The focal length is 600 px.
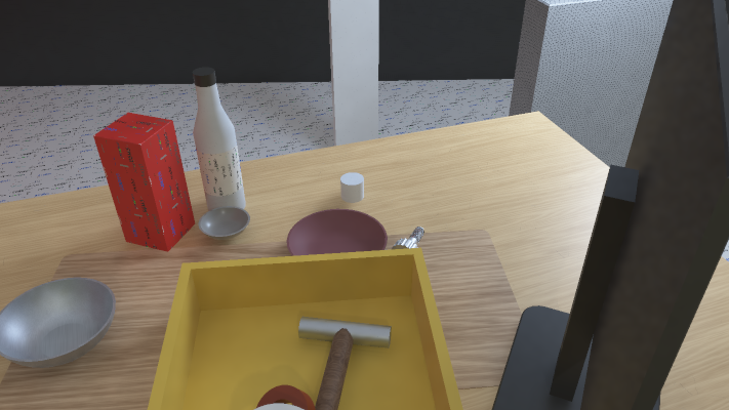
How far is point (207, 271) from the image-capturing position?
2.444 feet

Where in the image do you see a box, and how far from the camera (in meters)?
(146, 179), 0.812 meters

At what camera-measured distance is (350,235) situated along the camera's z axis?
2.972ft

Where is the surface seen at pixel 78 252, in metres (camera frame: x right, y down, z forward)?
(-0.416, 0.069, 0.886)

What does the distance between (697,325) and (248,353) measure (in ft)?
1.866

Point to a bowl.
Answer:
[225, 222]

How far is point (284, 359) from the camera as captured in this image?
0.716 m

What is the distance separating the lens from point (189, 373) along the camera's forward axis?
70.1cm

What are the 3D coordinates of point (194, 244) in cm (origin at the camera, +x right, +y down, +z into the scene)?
(-25.2, 5.9, 89.9)

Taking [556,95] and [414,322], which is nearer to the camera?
[414,322]

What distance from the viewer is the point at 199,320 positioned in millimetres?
769

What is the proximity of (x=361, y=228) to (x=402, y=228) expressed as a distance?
2.61 inches

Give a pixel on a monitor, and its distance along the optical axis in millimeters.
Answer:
(652,249), 327 millimeters

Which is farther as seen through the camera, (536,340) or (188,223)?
(188,223)

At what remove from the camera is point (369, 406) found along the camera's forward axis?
2.169 feet

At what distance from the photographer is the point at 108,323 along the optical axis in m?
0.711

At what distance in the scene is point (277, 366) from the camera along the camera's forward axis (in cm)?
70.8

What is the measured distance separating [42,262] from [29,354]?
184mm

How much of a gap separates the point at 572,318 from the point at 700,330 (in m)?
0.277

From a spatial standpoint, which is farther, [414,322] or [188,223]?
[188,223]
